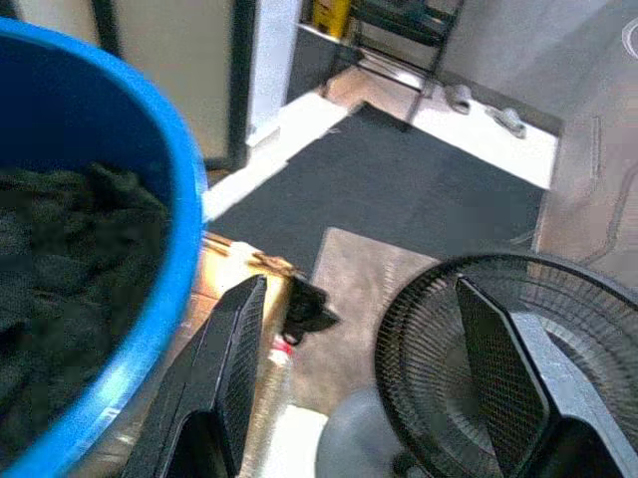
Depth check: is the spot at pixel (174, 275) in front of the spot at pixel (56, 274) from the camera's point of view? Answer: Yes
Work out how much farther the spot at pixel (251, 15) lies from the camera than the spot at pixel (220, 437) does. (Unit: inches) Answer: 33.6
The spot at pixel (65, 340) or the spot at pixel (301, 150), farther from camera? Answer: spot at pixel (301, 150)
For this image, determine the depth of the spot at pixel (554, 435). (Unit: inches) Answer: 2.6
dist the spot at pixel (220, 437) to the spot at pixel (56, 274) (inches)? Answer: 7.9
How far apart, point to point, are the spot at pixel (251, 15) and the spot at pixel (174, 275) (inches)? Answer: 36.6
